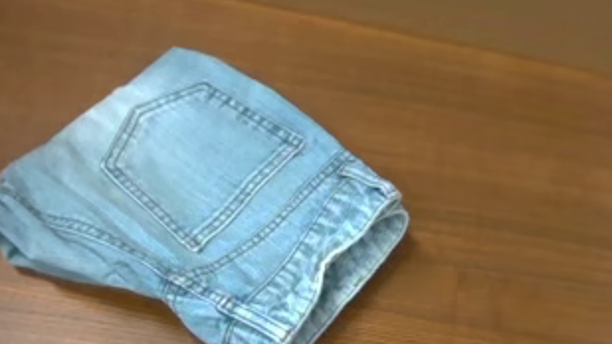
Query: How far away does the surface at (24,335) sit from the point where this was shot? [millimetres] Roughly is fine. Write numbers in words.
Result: Four hundred sixty-nine millimetres
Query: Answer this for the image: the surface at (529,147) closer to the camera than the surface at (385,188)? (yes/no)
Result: No
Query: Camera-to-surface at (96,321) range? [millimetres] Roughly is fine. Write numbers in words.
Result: Four hundred seventy-eight millimetres
